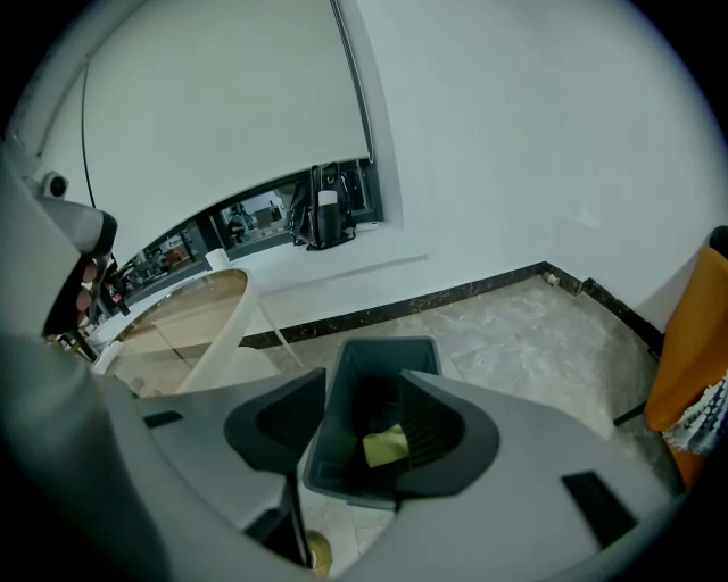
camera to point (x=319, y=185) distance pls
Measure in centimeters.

That's 50.7 centimeters.

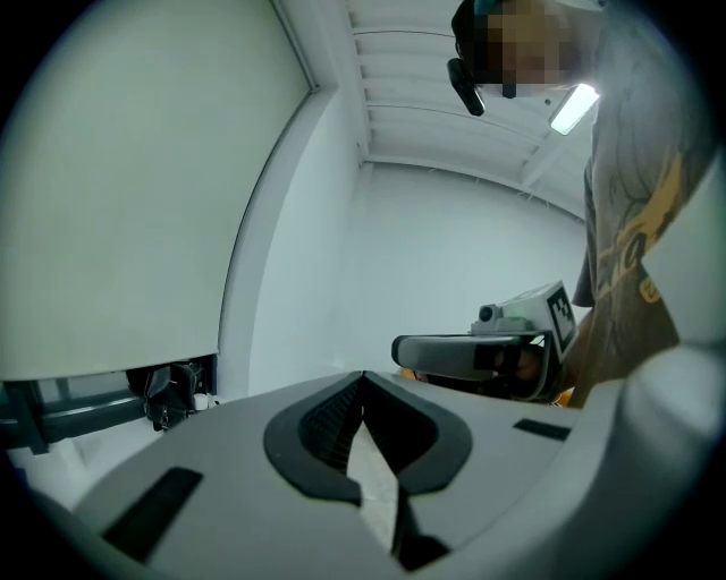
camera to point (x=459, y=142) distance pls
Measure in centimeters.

That's 137.1 centimeters.

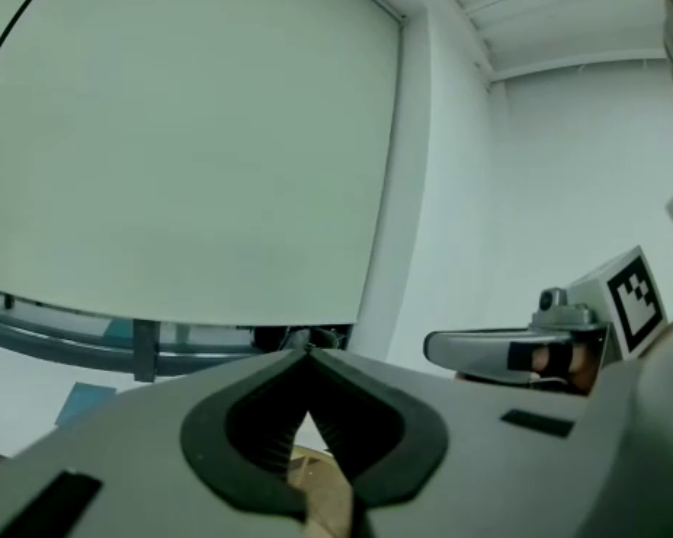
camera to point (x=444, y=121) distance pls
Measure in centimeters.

That's 92.1 centimeters.

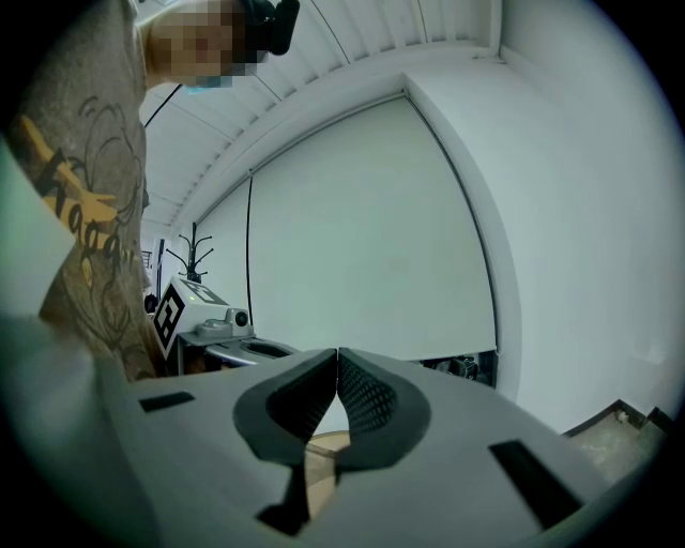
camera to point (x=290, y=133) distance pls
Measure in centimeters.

That's 125.7 centimeters.

